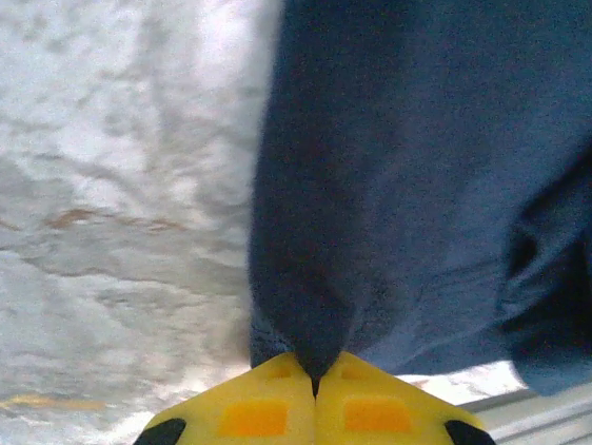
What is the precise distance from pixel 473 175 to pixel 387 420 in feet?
0.182

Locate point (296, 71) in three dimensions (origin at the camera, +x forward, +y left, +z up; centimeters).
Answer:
(6.9, 0.0, 2.5)

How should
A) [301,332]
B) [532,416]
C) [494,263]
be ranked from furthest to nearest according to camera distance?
[532,416], [494,263], [301,332]

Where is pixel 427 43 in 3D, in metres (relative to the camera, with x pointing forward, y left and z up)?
(0.073, -0.023, 0.032)

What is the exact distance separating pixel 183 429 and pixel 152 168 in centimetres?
4.0

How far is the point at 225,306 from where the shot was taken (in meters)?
0.088

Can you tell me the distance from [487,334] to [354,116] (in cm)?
8.9

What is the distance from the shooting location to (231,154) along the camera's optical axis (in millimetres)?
72

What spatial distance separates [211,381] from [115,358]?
0.024m

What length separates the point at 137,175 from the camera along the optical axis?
0.067 m

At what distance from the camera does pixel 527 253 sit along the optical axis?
113 millimetres

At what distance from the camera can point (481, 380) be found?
15.3cm

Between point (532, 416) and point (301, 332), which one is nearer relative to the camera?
point (301, 332)

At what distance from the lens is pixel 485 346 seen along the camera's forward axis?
12.9 centimetres

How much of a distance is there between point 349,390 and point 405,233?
0.037m

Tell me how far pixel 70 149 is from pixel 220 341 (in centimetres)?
5.1

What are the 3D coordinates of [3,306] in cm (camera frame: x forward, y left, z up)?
(6.9, 4.8, -1.4)

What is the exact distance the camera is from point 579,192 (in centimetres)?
10.8

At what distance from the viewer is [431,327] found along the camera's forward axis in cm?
11.4

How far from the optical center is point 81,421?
0.088 metres

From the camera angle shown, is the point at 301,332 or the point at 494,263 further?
the point at 494,263

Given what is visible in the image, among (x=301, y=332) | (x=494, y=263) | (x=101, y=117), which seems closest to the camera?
(x=101, y=117)
